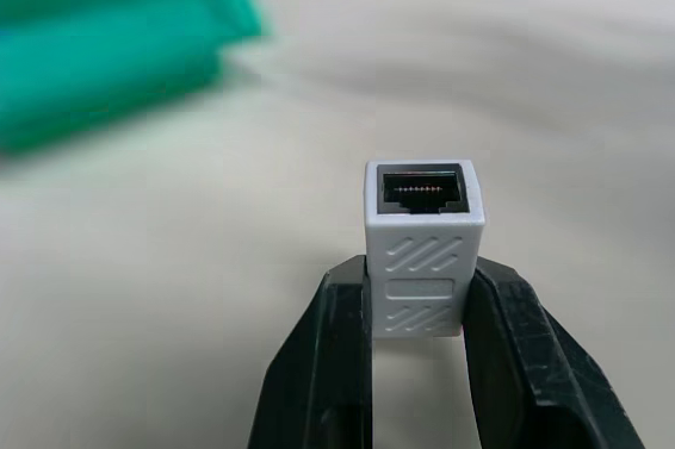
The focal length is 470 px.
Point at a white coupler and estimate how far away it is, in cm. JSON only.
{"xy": [422, 247], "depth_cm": 8.3}
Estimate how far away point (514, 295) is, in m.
0.078
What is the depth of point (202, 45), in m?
0.184
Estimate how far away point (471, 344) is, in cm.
8.6
